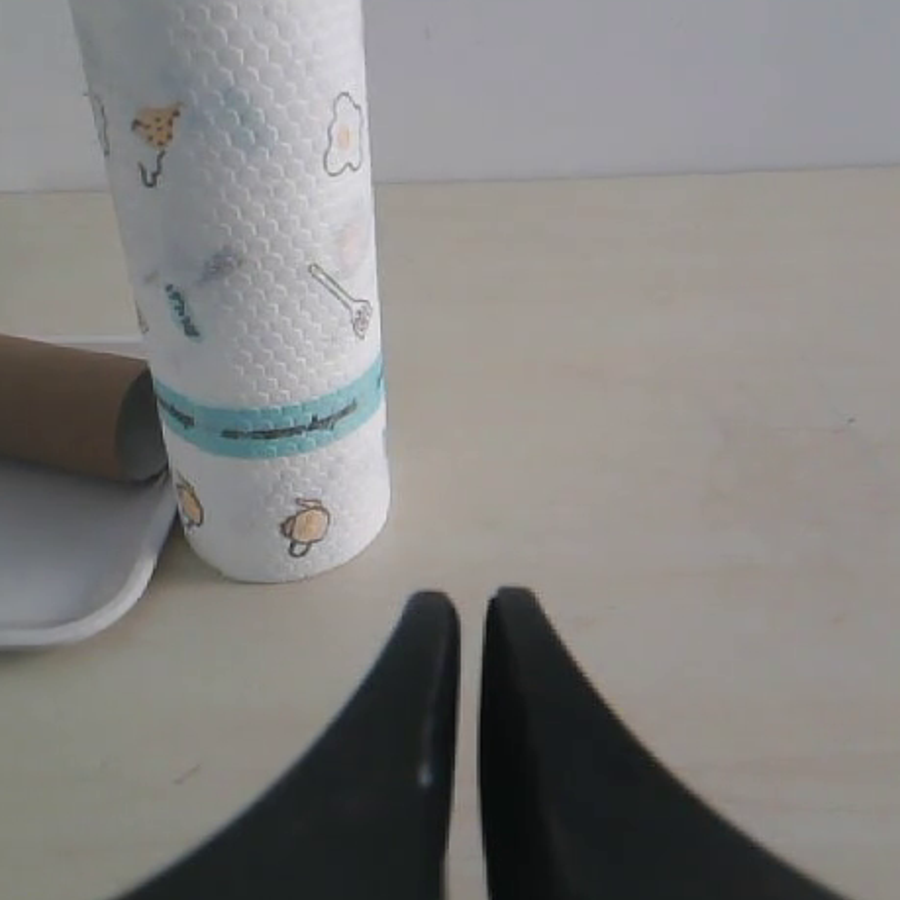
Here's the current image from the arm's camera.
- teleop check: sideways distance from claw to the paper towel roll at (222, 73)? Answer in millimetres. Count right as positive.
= -67
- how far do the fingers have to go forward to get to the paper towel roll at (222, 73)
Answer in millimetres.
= 177
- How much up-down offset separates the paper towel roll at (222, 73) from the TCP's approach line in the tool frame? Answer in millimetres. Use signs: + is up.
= +63
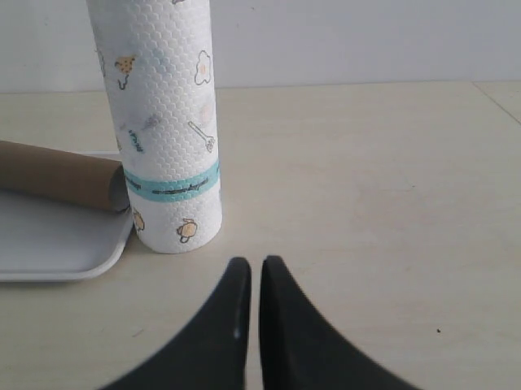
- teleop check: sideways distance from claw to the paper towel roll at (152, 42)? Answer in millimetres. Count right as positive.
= -67
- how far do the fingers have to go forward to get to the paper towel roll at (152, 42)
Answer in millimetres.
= 177
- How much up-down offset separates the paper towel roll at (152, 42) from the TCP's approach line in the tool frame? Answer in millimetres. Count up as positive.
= +63
